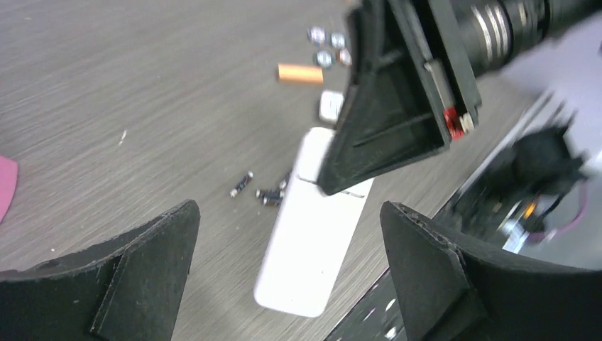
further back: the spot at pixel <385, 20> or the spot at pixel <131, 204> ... spot at pixel <131, 204>
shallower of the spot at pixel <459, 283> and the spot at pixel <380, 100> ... spot at pixel <459, 283>
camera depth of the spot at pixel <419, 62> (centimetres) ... 16.5
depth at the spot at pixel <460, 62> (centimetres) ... 16.6
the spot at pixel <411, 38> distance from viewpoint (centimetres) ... 16.1
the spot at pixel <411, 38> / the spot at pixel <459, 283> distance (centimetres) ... 12.9
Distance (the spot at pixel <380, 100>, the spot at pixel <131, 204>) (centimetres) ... 34.4
